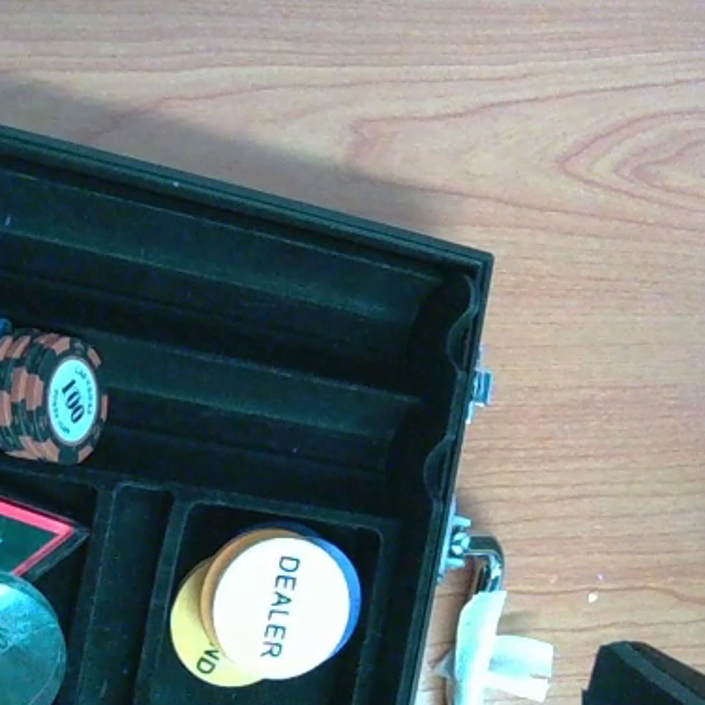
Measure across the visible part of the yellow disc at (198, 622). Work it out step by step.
Physical span ~ 4.1 cm
Edges: (182, 584), (227, 687)
Span in the image = sqrt((227 - 182)**2 + (687 - 584)**2) = 112 px
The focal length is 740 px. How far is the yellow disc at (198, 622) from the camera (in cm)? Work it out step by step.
Depth = focal length * physical span / span in the image = 740 * 4.1 / 112 = 27.1 cm
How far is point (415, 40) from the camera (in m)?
0.28
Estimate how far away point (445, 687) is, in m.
0.29
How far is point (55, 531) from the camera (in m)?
0.24
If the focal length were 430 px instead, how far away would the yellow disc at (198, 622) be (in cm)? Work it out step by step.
Depth = focal length * physical span / span in the image = 430 * 4.1 / 112 = 15.7 cm
